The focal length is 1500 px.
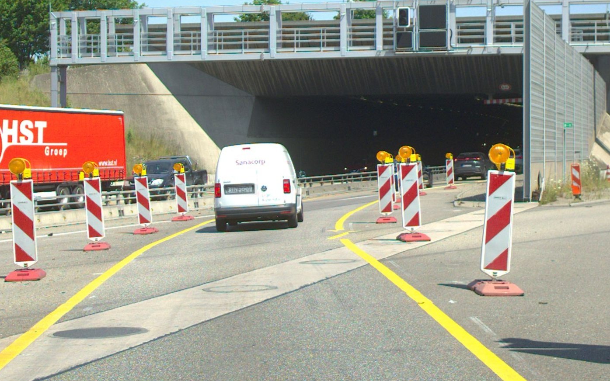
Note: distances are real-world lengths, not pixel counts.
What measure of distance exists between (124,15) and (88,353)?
68.6 meters

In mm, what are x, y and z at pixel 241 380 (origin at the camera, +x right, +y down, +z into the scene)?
(-416, 1229, 9754)

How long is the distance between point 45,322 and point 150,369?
3.09 meters

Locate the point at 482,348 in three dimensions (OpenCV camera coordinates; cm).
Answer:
(132, 118, 1126)

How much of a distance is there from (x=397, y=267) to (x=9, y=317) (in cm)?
618

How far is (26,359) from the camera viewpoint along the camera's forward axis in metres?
10.6

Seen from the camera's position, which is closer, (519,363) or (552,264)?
(519,363)

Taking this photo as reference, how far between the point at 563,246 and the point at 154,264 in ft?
21.0

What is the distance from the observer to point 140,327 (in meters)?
12.5

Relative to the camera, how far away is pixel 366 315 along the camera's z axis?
13483mm

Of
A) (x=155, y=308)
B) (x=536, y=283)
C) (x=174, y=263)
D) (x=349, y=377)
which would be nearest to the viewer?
(x=349, y=377)

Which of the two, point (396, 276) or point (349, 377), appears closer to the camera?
point (349, 377)

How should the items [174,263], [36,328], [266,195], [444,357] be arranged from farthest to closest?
[266,195] → [174,263] → [36,328] → [444,357]

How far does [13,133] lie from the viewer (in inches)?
2091

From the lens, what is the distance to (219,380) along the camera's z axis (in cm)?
967

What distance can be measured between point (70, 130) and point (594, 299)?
145 ft

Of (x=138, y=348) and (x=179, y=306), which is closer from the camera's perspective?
(x=138, y=348)

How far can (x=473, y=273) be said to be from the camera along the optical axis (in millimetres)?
17793

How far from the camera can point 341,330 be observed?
12.4 m

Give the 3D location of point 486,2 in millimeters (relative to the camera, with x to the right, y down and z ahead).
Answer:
(8909, -9177, 73883)

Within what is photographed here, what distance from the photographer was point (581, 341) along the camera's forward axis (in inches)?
463

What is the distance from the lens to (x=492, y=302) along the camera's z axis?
1461 centimetres

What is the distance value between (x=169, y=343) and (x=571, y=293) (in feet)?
18.4
